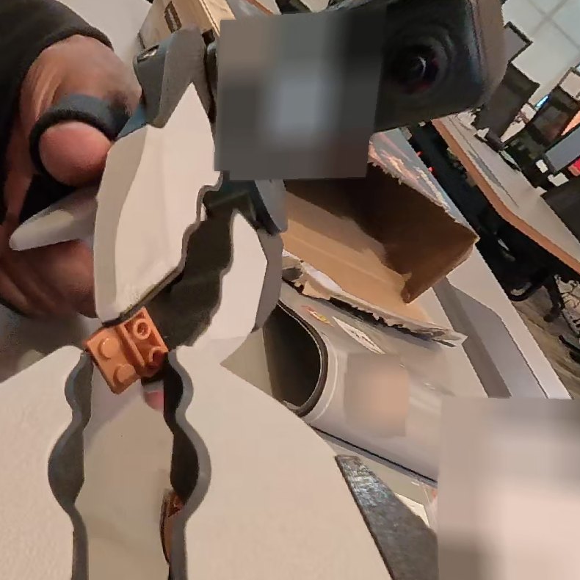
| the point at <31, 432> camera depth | 3.5 in |
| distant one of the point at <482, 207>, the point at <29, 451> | the point at <482, 207> |
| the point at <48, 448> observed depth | 3.4 in |
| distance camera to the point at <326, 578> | 2.9 in |
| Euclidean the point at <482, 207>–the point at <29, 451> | 108.6 in |
